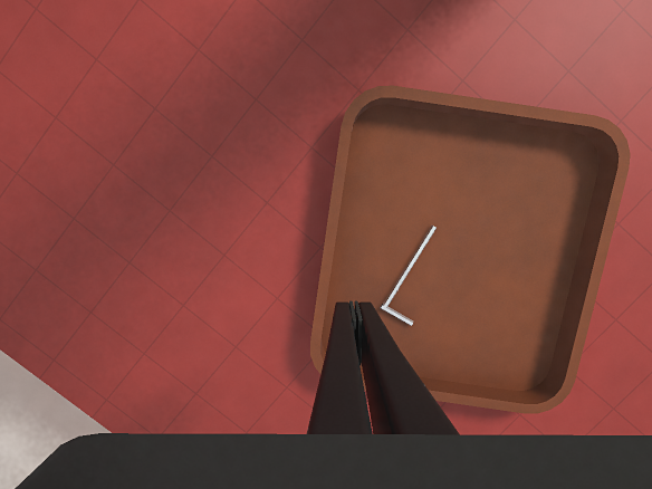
Query: What distance is the surface at (0,102) from the camera at? Answer in cm. Roughly is fine. Say it as you would aloud.
Result: twenty-seven centimetres
Query: what depth is the tray at (487,245) at
Answer in cm. Roughly is fine. Say it as you would aloud.
Result: twenty-seven centimetres
Query: Where along the depth axis is the surface at (130,324), counting from the camera? Answer in cm. Roughly is fine. Say it as you would aloud.
Result: twenty-nine centimetres
Query: I'd like the distance from the camera to the hex key at (403,277). Answer in cm. Roughly is fine. Say it as you would aloud.
Result: twenty-seven centimetres
Query: Let me know the depth of the surface at (601,213). Answer in cm. Roughly is fine. Say it as you would aloud.
Result: twenty-five centimetres
Query: Please report the distance between the lens and the surface at (545,227). Answer in cm. Roughly is fine. Say it as you would aloud.
Result: twenty-seven centimetres
